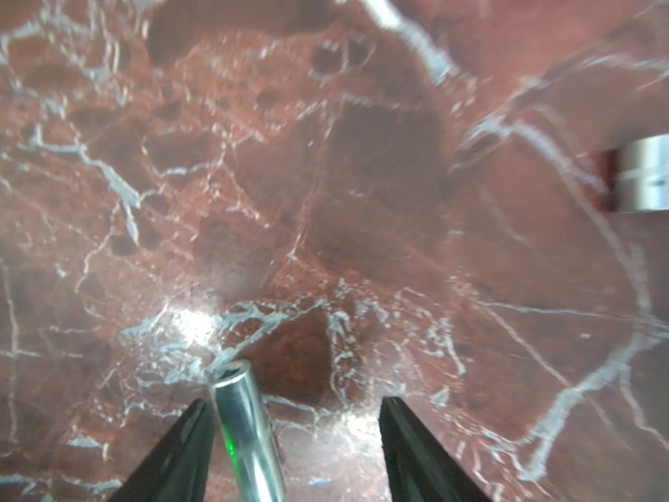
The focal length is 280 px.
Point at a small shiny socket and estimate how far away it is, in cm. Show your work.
Position in the image: (239, 408)
Opposite edges: (224, 441), (270, 427)
Apparent size = sqrt((270 - 224)^2 + (441 - 427)^2) = 48 px
Actual size ≈ 1.8 cm
Depth = focal length * actual size / apparent size = 280 * 1.8 / 48 = 10.5 cm
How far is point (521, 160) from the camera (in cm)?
14.0
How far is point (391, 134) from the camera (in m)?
0.131
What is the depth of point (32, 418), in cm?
10.8
